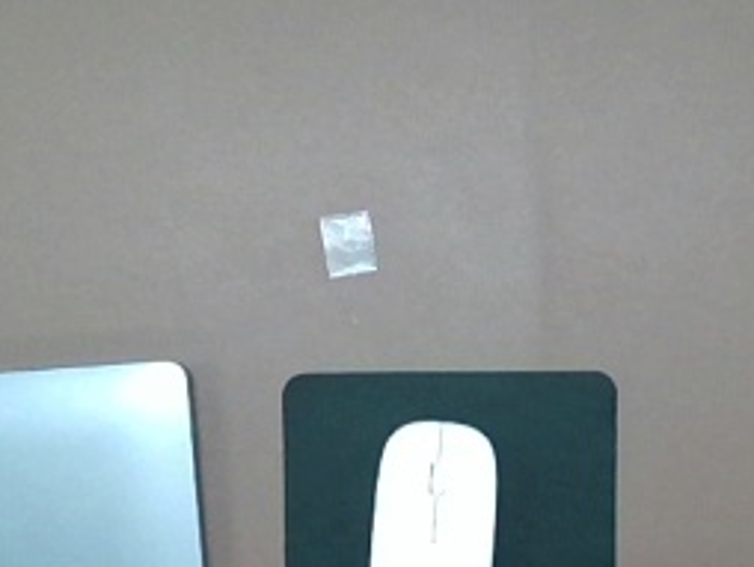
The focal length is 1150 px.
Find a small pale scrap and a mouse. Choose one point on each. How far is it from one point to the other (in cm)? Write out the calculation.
Small pale scrap: at (348, 238), depth ≈ 55.8 cm
Mouse: at (434, 500), depth ≈ 54.7 cm
Difference in the image plane ≈ 13.3 cm
Depth difference = 55.8 − 54.7 = 1.1 cm
Distance = √(difference in the image plane² + depth difference²) = √(13.3² + 1.1²) = 13.3 cm
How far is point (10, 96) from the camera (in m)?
0.550
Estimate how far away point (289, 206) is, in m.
0.557
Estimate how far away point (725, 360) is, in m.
0.566
